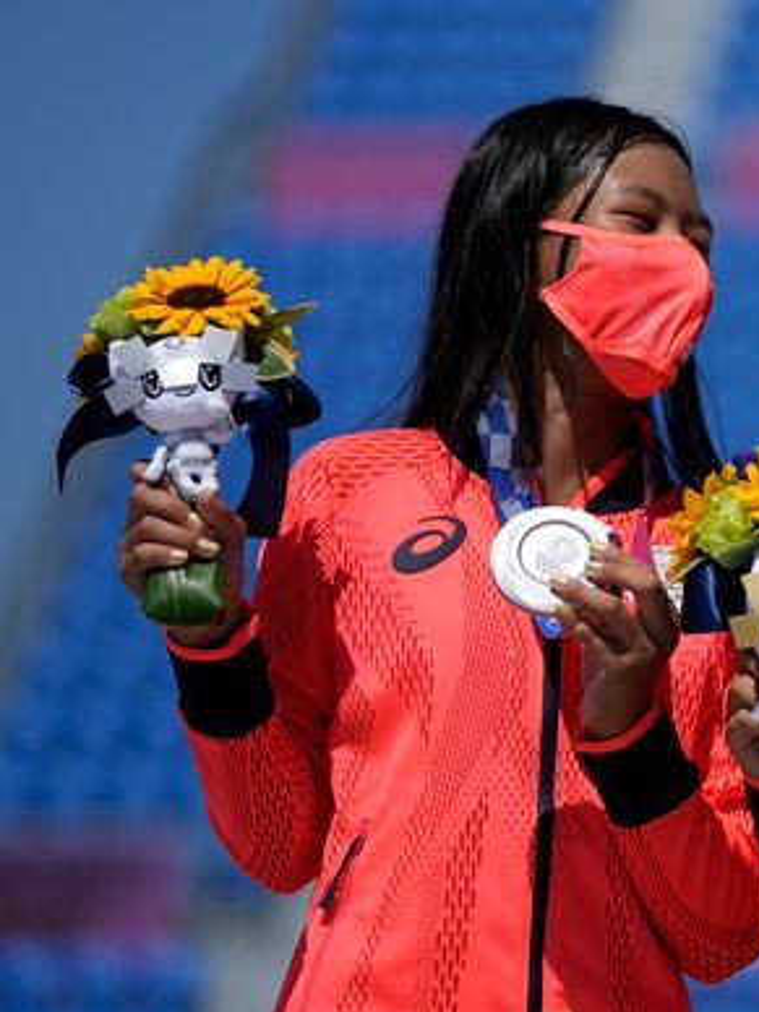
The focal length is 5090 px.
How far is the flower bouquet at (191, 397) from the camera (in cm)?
544.1
